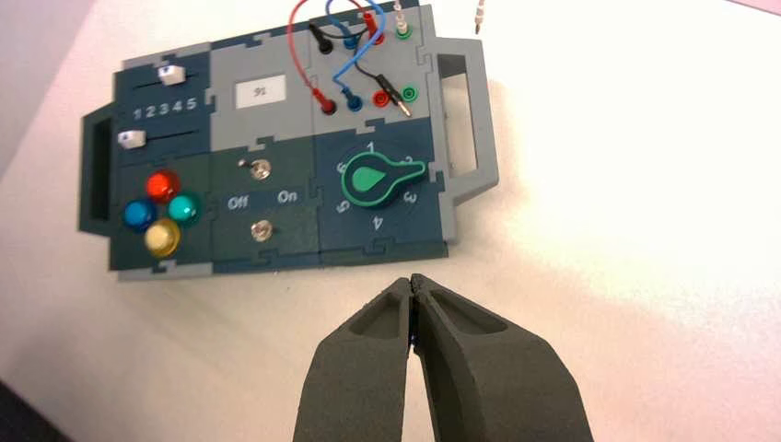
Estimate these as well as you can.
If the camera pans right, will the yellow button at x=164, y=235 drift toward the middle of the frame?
no
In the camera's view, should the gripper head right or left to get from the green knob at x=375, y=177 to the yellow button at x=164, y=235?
left
